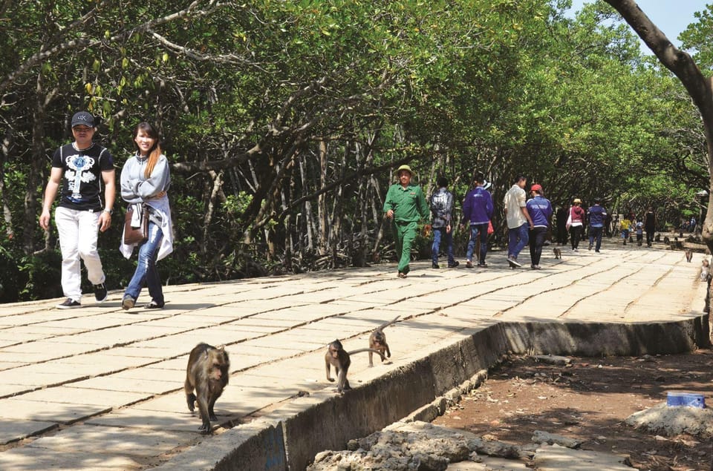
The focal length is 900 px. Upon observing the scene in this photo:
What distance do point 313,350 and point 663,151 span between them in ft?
112

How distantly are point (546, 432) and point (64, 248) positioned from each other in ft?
17.2

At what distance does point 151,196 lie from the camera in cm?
881

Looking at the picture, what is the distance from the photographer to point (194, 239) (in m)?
16.6

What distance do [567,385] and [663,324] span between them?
209cm

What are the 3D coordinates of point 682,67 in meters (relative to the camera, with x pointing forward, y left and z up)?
(5.01, -1.82, 0.94)

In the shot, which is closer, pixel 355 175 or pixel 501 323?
pixel 501 323

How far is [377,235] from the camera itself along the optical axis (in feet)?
68.3

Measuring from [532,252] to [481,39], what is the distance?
490 centimetres

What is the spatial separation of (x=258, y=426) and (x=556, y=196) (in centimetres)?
4671

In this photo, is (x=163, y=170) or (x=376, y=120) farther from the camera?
(x=376, y=120)

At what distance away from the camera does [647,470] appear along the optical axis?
5199 mm

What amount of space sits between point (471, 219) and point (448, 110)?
2080 mm

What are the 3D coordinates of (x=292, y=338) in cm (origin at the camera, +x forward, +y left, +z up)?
(728, 52, -84)

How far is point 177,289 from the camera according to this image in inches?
451

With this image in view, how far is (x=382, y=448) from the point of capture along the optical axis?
464 cm

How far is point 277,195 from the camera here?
1831 cm

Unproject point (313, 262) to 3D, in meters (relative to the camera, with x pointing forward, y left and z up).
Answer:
(19.12, 0.91, -0.58)

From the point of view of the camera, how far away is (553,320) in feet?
30.0

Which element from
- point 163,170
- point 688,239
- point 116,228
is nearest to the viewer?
point 163,170

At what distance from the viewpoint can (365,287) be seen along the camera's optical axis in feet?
40.7

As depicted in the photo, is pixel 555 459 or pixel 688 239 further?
pixel 688 239

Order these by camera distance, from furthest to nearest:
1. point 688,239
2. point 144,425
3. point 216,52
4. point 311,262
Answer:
point 688,239 > point 311,262 > point 216,52 > point 144,425
